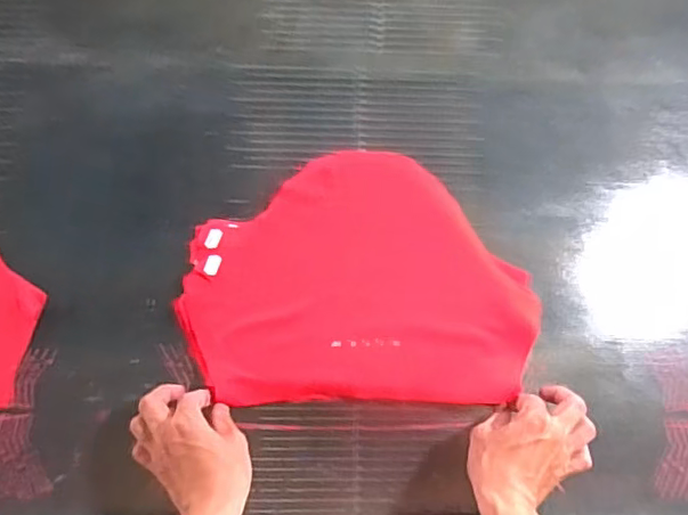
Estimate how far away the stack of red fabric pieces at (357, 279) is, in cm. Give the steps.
Edge pixels: (174, 307), (541, 307)
Real size ≈ 37.2 cm
Size in pixels = 541 − 174 = 367 px
Focal length ≈ 650 px
Distance = focal length × real size / size in pixels = 650 × 37.2 / 367 = 65.9 cm
